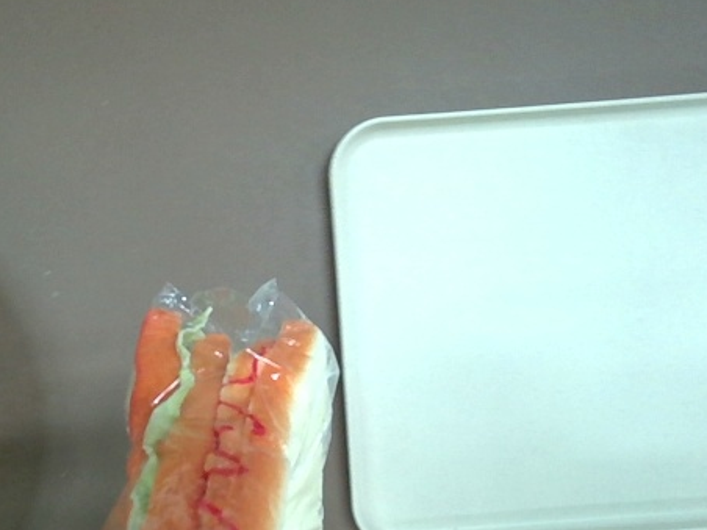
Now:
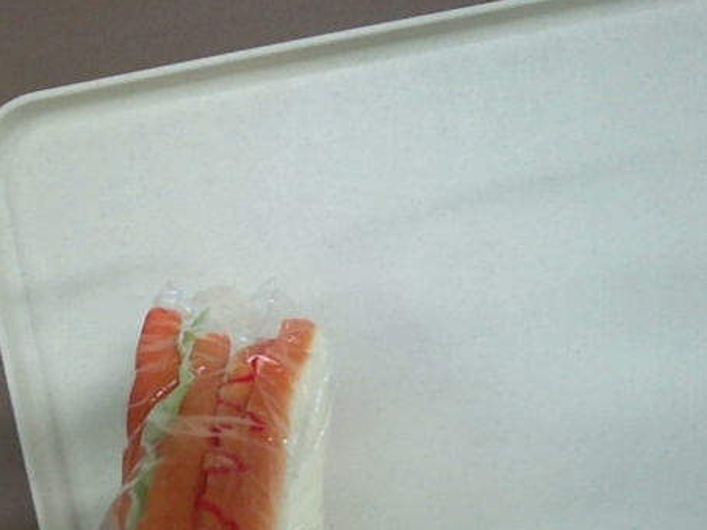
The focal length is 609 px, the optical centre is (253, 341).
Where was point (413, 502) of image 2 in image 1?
[587, 412]
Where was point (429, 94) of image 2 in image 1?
[629, 146]
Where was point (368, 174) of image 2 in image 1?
[583, 193]
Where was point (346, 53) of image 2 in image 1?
[579, 114]
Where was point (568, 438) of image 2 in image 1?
[694, 380]
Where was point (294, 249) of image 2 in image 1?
[530, 236]
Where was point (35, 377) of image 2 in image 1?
[348, 301]
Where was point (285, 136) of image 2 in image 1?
[533, 162]
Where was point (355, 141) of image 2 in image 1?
[578, 170]
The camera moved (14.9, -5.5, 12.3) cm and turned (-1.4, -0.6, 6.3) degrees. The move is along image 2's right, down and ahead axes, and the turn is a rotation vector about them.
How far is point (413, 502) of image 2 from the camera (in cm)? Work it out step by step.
In image 1: (587, 412)
Lens distortion: small
Corrected for the turn = (587, 412) rotated by (1.4, 0.6, -6.3) degrees = (600, 360)
Shift in x = 600 - 413 = 187 px
Pixels from centre = 600 - 253 = 347 px
Depth = (focal length * move right - pixels from centre * move ahead) / shift = (609 * 14.9 - 347 * 12.3) / 187 = (9074.1 - 4268.1) / 187 = 4806 / 187 = 25.7 cm
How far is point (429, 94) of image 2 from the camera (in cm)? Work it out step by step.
In image 1: (629, 146)
Lens distortion: small
Corrected for the turn = (629, 146) rotated by (1.4, 0.6, -6.3) degrees = (616, 87)
Shift in x = 616 - 429 = 187 px
Pixels from centre = 616 - 253 = 363 px
Depth = (focal length * move right - pixels from centre * move ahead) / shift = (609 * 14.9 - 363 * 12.3) / 187 = (9074.1 - 4464.9) / 187 = 4609.2 / 187 = 24.6 cm
